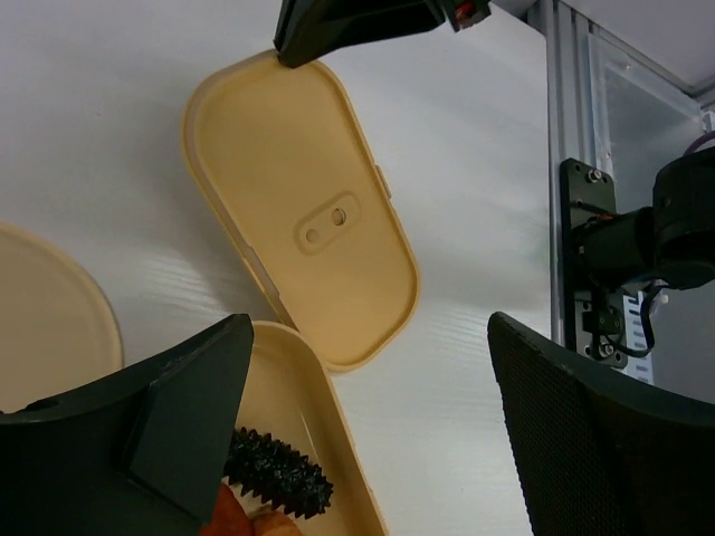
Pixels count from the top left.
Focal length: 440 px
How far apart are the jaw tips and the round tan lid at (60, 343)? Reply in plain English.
The round tan lid at (60, 343) is located 111 millimeters from the end effector's fingertips.
